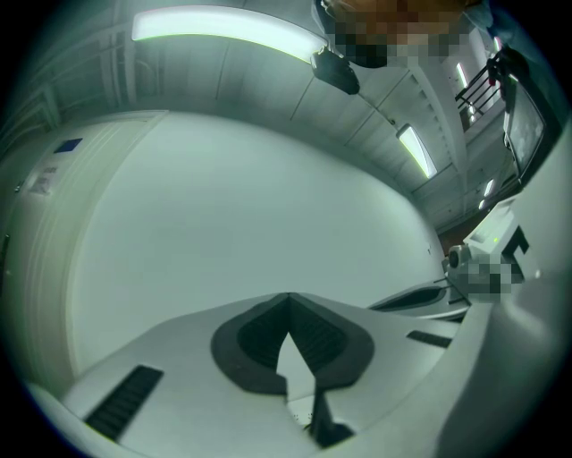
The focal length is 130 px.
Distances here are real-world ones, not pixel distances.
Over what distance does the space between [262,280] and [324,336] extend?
209mm

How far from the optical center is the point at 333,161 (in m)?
0.470

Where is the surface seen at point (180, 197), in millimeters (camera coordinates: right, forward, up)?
(-212, 227, 62)

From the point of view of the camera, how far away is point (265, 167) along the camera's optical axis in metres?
0.330

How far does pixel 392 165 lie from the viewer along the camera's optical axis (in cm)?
72.8

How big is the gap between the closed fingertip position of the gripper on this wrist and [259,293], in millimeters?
167

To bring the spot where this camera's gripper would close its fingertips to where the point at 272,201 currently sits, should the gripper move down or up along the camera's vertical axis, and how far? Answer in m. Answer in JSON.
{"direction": "up", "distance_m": 0.115}

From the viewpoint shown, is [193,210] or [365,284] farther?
[365,284]

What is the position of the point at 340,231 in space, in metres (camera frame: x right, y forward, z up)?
(0.153, 0.374, -0.009)

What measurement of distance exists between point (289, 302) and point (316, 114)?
0.752 metres

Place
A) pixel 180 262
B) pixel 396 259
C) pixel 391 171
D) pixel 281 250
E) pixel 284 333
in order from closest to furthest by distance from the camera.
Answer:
pixel 284 333 → pixel 180 262 → pixel 281 250 → pixel 396 259 → pixel 391 171

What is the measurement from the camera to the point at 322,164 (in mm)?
432

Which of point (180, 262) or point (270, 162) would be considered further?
point (270, 162)

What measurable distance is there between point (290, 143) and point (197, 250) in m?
0.407

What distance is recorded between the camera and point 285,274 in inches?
10.93

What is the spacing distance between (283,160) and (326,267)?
31.5 centimetres

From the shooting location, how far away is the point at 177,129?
253 millimetres

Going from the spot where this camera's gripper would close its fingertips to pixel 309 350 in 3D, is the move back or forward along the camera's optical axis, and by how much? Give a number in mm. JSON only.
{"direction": "back", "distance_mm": 37}

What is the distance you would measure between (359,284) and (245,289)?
1.030 feet

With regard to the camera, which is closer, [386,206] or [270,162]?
[270,162]

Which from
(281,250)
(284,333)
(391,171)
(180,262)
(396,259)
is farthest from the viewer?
(391,171)

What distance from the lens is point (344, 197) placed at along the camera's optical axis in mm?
424

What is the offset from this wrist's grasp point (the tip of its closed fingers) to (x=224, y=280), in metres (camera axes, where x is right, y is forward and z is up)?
(-0.122, 0.117, -0.043)

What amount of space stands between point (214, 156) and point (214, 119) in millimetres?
167

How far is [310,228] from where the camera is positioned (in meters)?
0.336

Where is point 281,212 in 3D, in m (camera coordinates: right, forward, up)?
(-0.012, 0.315, 0.037)

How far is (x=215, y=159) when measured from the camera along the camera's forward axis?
0.914 ft
